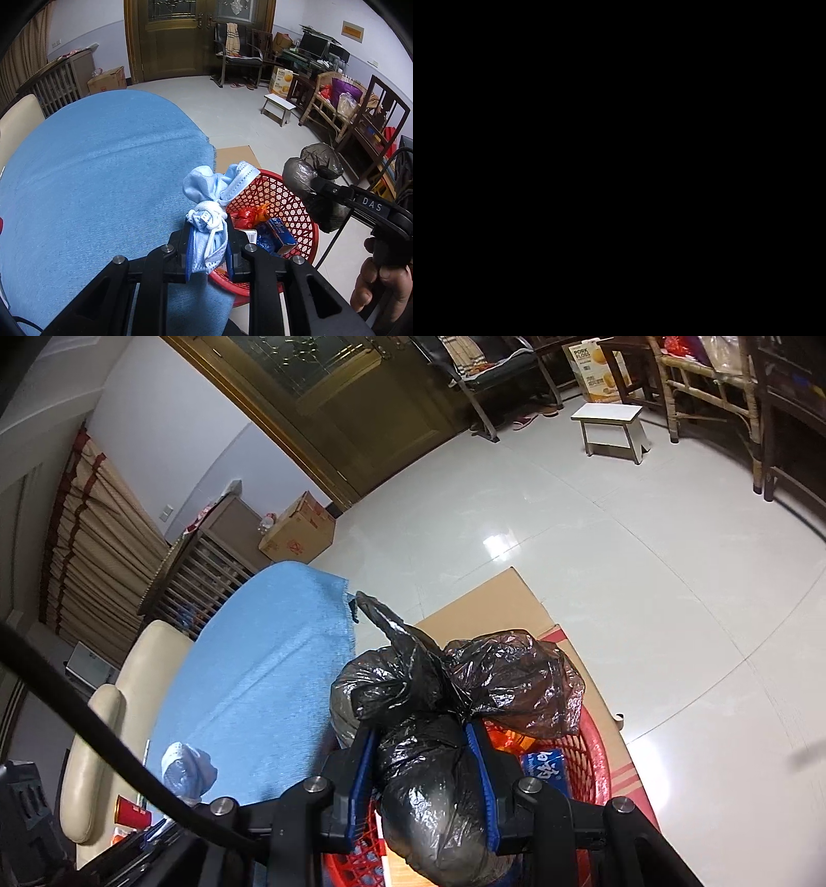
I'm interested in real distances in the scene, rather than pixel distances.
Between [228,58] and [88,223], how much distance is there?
2074 millimetres

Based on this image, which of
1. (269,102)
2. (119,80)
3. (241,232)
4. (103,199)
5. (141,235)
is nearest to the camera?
(241,232)

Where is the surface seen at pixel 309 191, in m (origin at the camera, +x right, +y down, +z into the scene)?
(0.135, 0.019, 0.172)

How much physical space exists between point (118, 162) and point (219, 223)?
0.23 meters

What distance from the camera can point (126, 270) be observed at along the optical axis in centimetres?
5.8

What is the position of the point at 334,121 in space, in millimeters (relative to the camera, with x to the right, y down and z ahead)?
(1183, -512, 1025)

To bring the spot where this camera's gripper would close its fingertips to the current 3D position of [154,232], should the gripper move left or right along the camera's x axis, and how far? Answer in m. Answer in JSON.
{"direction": "left", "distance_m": 0.064}

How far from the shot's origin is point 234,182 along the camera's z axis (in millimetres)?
109

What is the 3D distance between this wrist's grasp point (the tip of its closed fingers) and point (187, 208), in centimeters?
7.8

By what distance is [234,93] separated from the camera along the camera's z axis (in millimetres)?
1793

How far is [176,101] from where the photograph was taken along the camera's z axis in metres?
1.59

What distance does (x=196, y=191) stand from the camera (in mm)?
118

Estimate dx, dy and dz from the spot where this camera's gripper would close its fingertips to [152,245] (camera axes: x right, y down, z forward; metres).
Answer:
(-0.064, 0.049, 0.042)

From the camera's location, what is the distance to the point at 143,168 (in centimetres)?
24.2

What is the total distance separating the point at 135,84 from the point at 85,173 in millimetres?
2440

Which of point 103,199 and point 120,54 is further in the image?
point 120,54

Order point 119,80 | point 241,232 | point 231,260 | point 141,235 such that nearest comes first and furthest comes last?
point 231,260
point 241,232
point 141,235
point 119,80

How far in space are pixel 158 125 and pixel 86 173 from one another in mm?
178

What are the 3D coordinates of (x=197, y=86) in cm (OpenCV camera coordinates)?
(-10.9, -120.5, 188.2)

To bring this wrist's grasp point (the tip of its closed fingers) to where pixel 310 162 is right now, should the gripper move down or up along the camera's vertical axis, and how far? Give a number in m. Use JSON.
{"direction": "up", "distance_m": 0.054}

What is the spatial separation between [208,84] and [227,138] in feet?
3.98

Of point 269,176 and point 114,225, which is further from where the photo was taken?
point 269,176

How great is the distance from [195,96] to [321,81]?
143.2 centimetres

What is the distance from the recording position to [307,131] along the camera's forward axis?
55.39 inches

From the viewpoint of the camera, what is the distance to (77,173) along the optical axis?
23.1cm

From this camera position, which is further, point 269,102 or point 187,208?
point 269,102

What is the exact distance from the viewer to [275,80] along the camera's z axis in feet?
5.67
